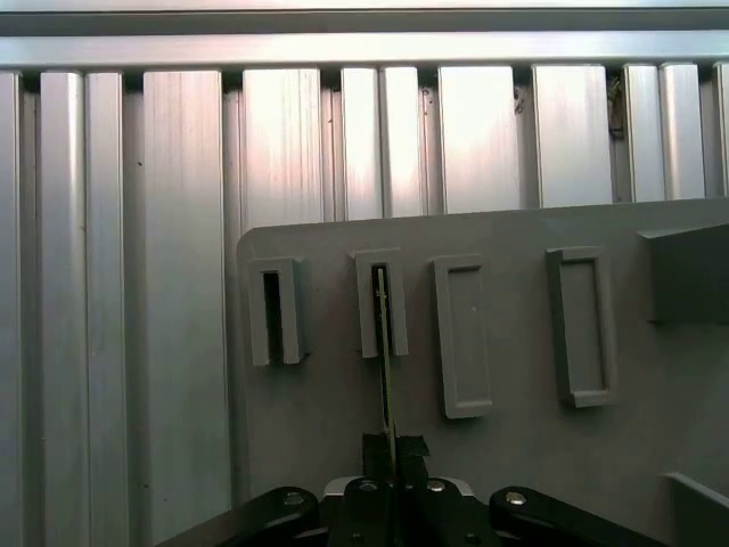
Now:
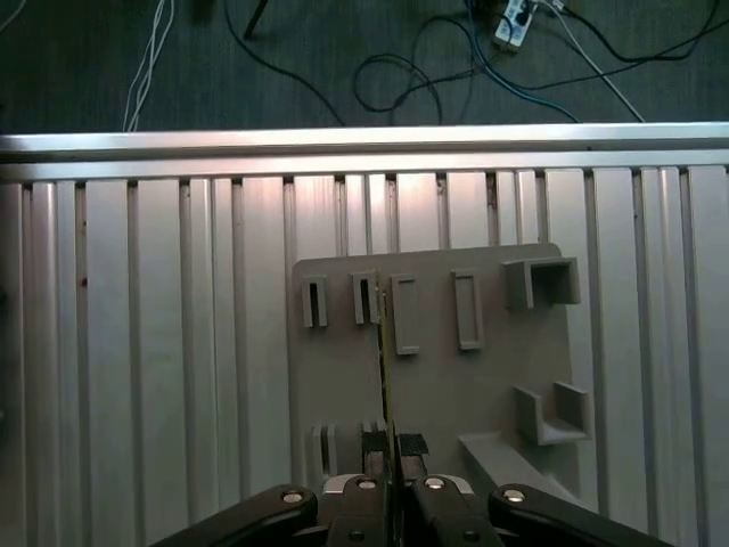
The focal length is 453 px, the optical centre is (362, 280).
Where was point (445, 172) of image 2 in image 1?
[530, 66]
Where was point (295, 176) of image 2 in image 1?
[246, 69]
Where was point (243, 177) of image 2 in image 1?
[145, 70]
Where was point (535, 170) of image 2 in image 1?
[699, 63]
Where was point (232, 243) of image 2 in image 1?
[123, 197]
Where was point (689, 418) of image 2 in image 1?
out of view
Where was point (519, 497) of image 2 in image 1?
on the gripper
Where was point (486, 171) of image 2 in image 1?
[607, 65]
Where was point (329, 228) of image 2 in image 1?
[310, 171]
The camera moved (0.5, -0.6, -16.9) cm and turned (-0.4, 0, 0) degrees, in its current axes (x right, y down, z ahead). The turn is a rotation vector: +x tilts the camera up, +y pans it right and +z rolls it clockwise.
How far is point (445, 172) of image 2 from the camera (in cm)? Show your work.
In image 1: (530, 66)
Lens distortion: small
With the camera's turn undone = (530, 66) rotated by (0.4, 0, 0) degrees = (531, 62)
Disparity in y = 62 − 172 = -110 px
Pixels from centre = 62 − 280 = -218 px
Depth = (focal length × move down − pixels from centre × move ahead) / disparity = (453 × (-0.6) − (-218) × (-16.9)) / (-110) = (-271.8 − 3684.2) / (-110) = -3956 / (-110) = 36.0 cm
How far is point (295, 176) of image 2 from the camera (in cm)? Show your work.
In image 1: (246, 69)
Lens distortion: small
With the camera's turn undone = (246, 69) rotated by (0.4, 0, 0) degrees = (246, 65)
Disparity in y = 65 − 176 = -111 px
Pixels from centre = 65 − 280 = -215 px
Depth = (focal length × move down − pixels from centre × move ahead) / disparity = (453 × (-0.6) − (-215) × (-16.9)) / (-111) = (-271.8 − 3633.5) / (-111) = -3905.3 / (-111) = 35.2 cm
